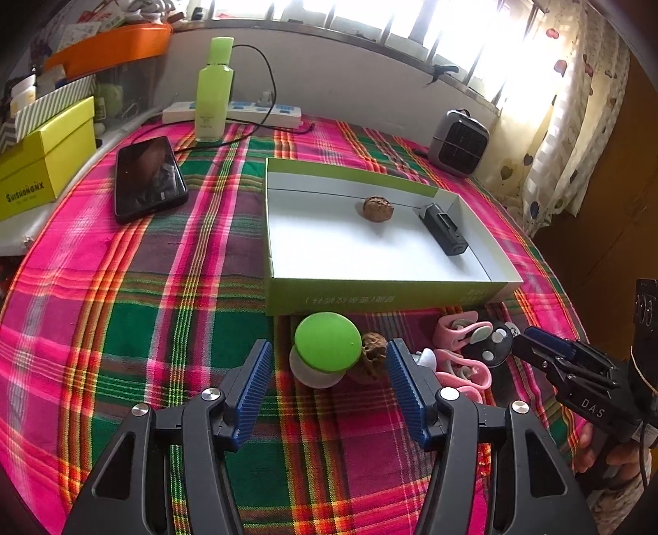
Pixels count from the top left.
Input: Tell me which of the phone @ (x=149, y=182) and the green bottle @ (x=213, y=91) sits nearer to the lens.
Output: the phone
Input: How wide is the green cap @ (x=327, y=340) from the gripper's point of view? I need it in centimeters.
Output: 3 cm
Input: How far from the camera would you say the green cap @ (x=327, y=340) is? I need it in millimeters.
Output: 119 mm
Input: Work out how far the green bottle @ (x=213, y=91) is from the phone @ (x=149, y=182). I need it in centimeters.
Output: 15 cm
